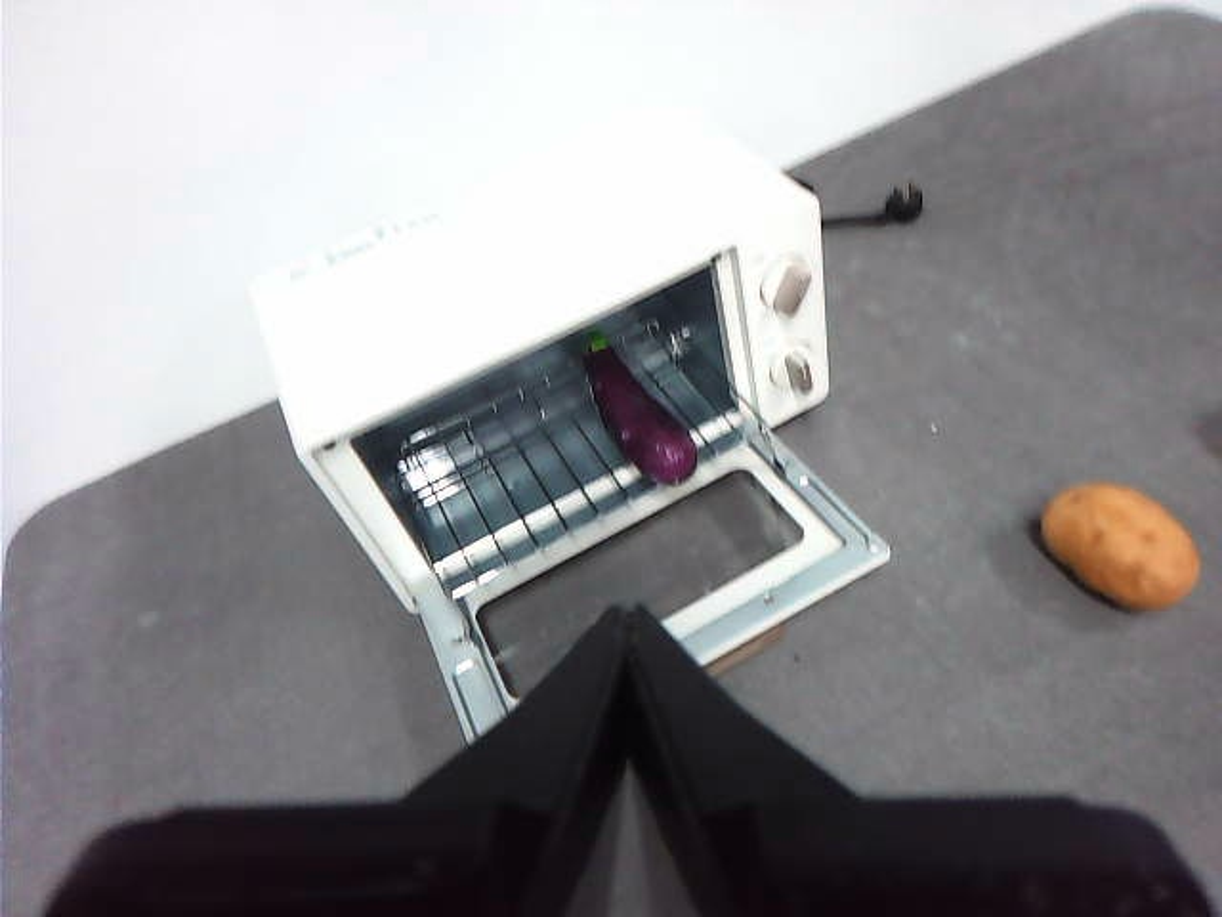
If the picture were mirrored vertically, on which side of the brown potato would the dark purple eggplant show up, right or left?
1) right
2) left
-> 2
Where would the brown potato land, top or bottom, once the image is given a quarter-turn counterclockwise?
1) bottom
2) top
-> 2
